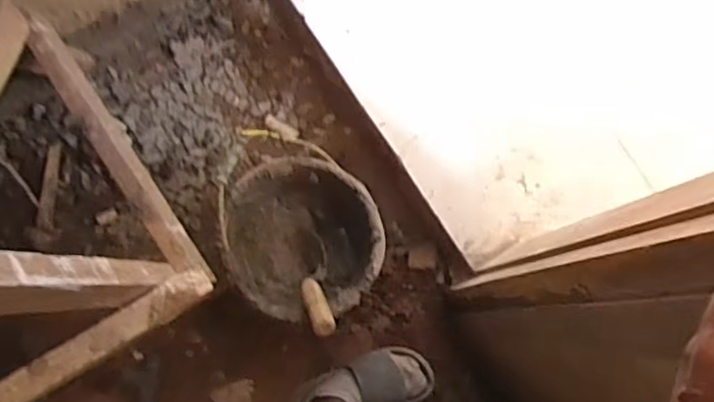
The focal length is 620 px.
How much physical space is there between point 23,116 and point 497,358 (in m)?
1.019

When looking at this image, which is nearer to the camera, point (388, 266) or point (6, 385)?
point (6, 385)

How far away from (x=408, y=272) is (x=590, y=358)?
376 mm

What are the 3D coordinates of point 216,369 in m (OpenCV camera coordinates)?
(-0.268, 0.325, 1.166)

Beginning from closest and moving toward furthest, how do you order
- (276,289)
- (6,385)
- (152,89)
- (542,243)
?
(6,385) < (542,243) < (276,289) < (152,89)

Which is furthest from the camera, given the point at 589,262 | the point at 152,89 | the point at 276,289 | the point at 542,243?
the point at 152,89

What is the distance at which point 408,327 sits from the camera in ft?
3.981

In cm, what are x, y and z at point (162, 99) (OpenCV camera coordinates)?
(-39.3, -20.1, 128.2)

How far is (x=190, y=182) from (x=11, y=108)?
0.347m

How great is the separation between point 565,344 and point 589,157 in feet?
1.171

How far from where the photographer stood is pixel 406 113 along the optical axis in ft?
3.956

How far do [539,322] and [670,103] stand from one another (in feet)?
1.632

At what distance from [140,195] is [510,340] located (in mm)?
714

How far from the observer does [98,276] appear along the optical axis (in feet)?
2.291

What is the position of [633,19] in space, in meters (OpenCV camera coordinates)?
(0.584, -0.378, 1.338)

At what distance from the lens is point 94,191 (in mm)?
1245

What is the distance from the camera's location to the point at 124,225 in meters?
1.269

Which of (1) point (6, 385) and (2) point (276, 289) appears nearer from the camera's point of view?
(1) point (6, 385)

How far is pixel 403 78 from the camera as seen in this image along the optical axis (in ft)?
4.064

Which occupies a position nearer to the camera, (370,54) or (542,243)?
(542,243)

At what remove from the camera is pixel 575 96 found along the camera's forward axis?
4.169 ft

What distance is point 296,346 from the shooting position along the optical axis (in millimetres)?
1177

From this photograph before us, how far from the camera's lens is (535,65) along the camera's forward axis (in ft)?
4.312
